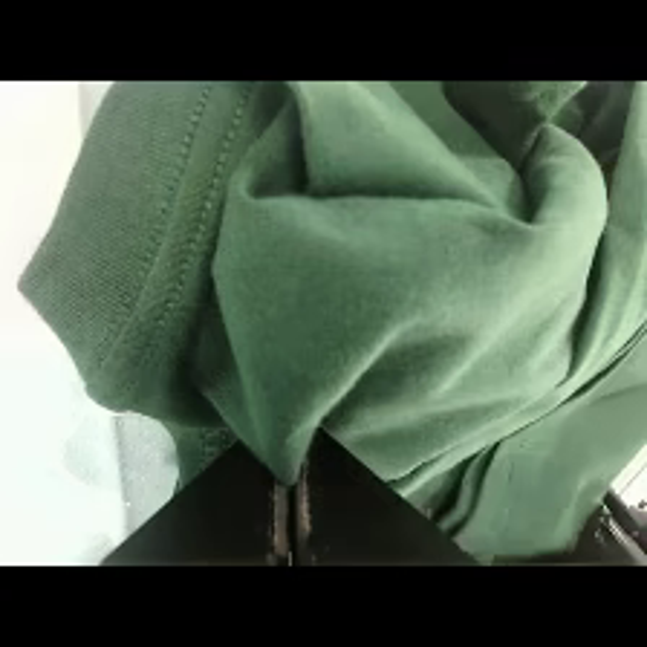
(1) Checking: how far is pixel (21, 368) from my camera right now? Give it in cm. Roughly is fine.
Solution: About 16 cm
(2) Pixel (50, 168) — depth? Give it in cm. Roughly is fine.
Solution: About 14 cm
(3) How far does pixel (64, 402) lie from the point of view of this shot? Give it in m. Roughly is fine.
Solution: About 0.17 m
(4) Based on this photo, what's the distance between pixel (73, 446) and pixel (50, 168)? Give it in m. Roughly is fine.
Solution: About 0.07 m
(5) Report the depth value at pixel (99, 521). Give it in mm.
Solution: About 185 mm
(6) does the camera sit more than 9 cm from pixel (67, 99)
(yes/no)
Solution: Yes
